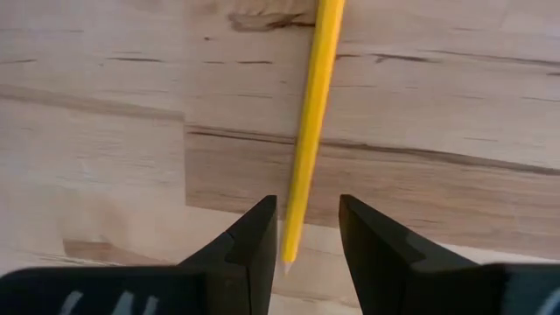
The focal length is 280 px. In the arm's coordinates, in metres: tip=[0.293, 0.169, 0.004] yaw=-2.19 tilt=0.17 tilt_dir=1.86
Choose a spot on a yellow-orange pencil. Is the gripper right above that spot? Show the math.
Yellow-orange pencil: at (311, 131)
Where the gripper would land: (313, 188)
Offset right in the picture: about -0.002 m
Offset up in the picture: about 0.027 m
Picture right, in the arm's axes = (cos(yaw), sin(yaw)) = (cos(-2.19), sin(-2.19)) = (-0.580, -0.814)
Picture up, in the arm's axes = (-sin(yaw), cos(yaw)) = (0.814, -0.580)
Move = offset right * picture right + offset up * picture up = -0.002 * (-0.580, -0.814) + 0.027 * (0.814, -0.580) = (0.023, -0.014) m
Goal = tip + move = (0.293, 0.169) + (0.023, -0.014) = (0.316, 0.155) m
Distance to move = sqrt(0.023^2 + (-0.014)^2) = 0.027 m
Lined up (within 0.02 m)? 0.027 >= 0.02, so no
